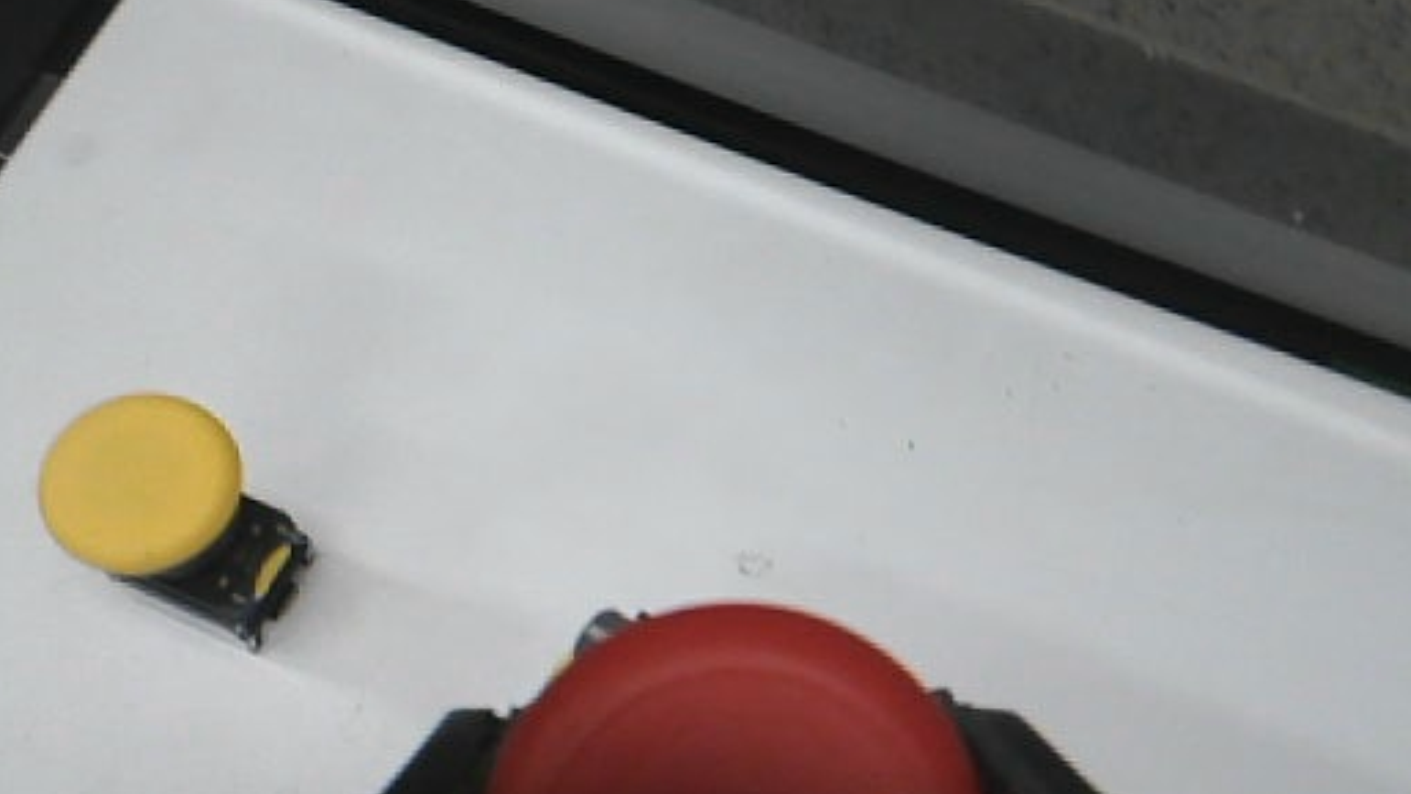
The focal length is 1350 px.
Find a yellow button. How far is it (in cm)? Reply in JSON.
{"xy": [141, 479], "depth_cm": 27.0}
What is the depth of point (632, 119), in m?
0.400
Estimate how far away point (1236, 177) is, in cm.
33.4
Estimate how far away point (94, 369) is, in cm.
35.7
